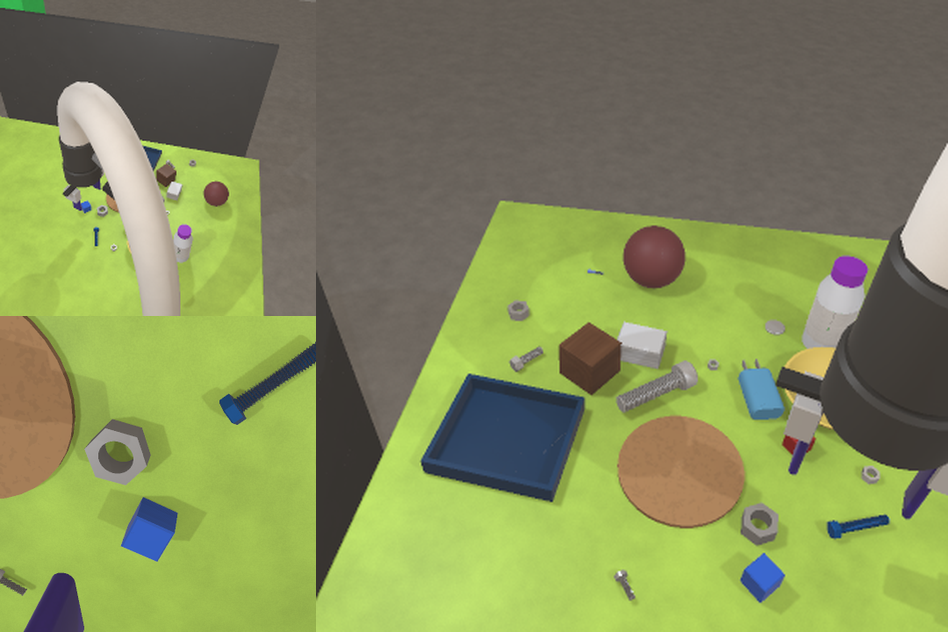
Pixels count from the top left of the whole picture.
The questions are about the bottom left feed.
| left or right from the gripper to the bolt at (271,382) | Right |
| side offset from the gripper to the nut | Left 0.047 meters |
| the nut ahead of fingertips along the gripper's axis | 0.093 meters |
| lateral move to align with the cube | Left 0.027 meters |
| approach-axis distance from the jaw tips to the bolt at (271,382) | 0.091 meters |
